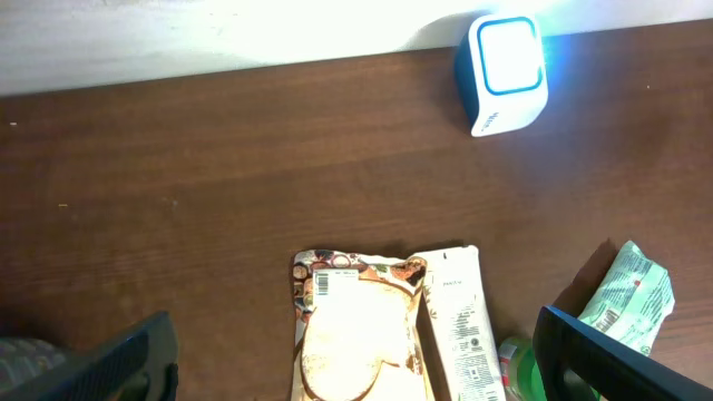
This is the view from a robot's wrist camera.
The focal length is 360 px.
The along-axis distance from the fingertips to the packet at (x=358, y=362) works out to 19.4 cm.
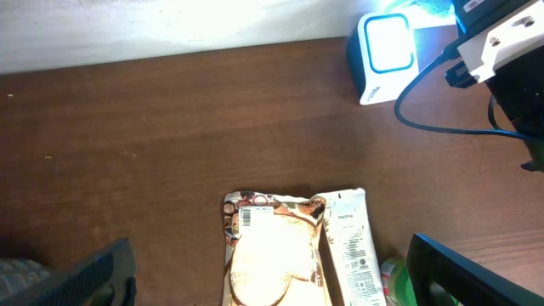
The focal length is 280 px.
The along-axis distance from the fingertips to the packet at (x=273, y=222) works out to 23.9 cm.
